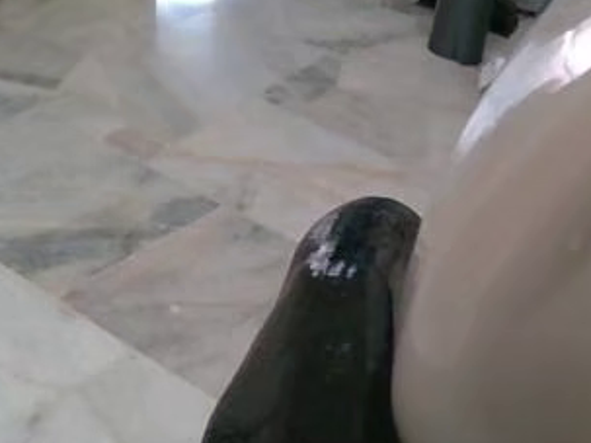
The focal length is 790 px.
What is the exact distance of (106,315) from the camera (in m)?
1.036

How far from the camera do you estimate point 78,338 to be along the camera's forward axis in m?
1.002

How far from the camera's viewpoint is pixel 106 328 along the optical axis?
101.9cm

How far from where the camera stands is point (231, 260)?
1.138 meters

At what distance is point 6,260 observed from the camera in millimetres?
1096

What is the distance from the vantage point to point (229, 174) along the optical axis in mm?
1297

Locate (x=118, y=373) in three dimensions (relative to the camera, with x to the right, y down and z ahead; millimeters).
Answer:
(-207, 180, 967)

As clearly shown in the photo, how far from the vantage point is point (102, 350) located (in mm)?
991

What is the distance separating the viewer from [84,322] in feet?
3.354

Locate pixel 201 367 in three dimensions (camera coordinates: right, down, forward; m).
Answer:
(-0.111, 0.177, 0.980)

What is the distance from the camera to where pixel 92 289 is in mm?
1067
